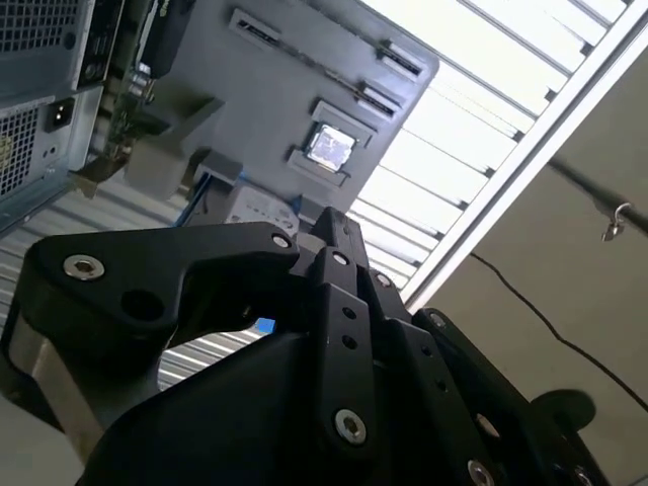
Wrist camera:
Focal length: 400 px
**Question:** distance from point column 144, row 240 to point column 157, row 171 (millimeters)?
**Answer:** 158 mm.

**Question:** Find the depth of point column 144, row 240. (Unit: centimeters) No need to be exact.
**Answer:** 8 cm.

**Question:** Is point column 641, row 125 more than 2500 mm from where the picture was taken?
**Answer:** No.

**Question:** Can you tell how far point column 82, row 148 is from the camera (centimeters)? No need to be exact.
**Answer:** 36 cm.

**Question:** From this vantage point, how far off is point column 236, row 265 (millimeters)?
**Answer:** 96 mm.

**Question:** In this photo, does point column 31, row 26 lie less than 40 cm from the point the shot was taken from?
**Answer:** Yes.

